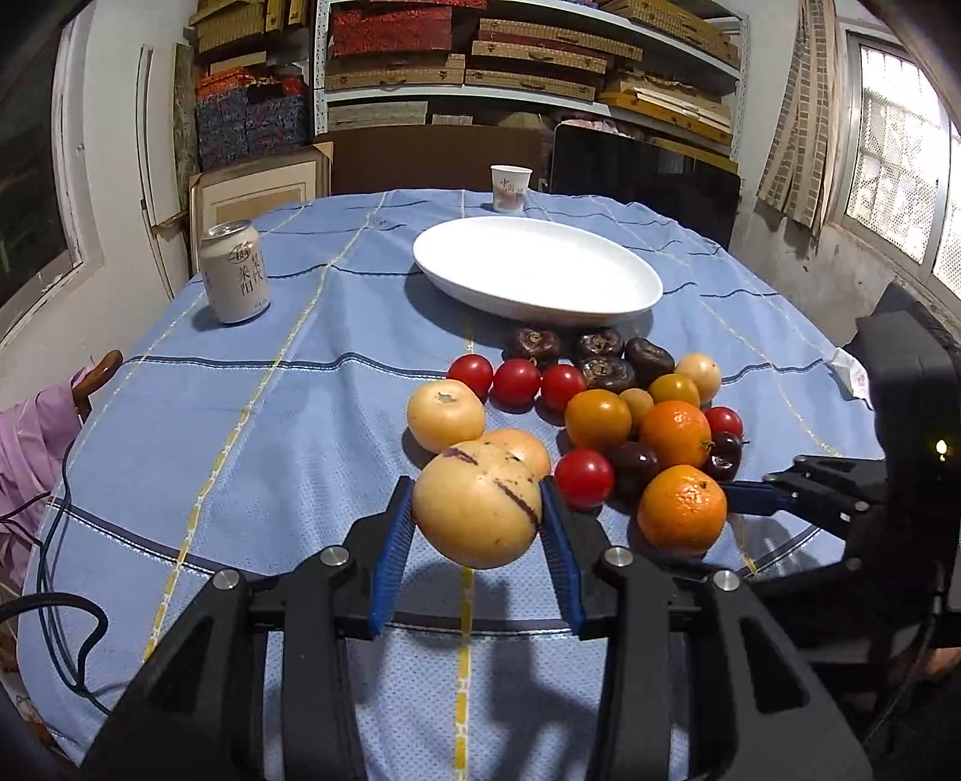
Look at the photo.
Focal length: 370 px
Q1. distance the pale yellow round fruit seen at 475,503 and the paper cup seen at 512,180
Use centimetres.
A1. 60.8

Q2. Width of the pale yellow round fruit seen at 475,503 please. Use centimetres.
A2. 3.9

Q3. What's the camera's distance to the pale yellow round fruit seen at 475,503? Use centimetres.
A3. 9.9

